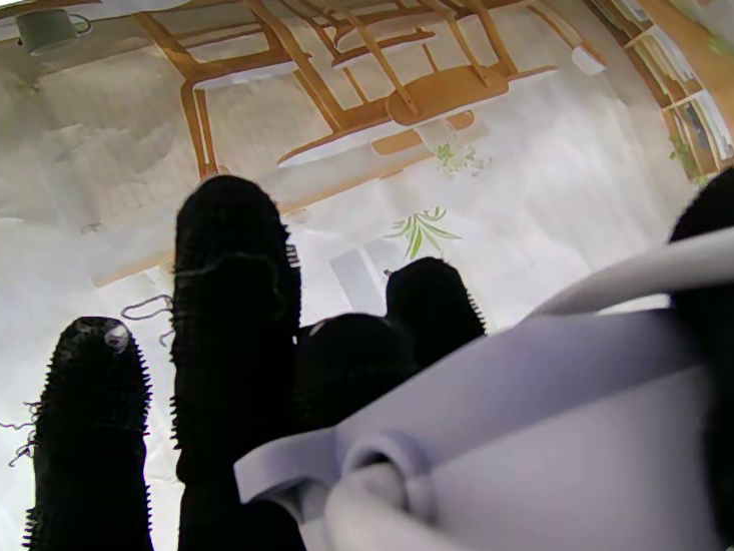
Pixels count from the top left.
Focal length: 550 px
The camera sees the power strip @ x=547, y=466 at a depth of 63 mm.
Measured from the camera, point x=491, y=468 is 65 mm away.
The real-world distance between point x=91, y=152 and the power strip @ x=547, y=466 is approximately 637 mm.
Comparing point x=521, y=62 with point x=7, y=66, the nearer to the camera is point x=7, y=66.
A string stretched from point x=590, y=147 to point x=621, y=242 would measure 135 mm.
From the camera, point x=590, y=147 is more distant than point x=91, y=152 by 141 mm.
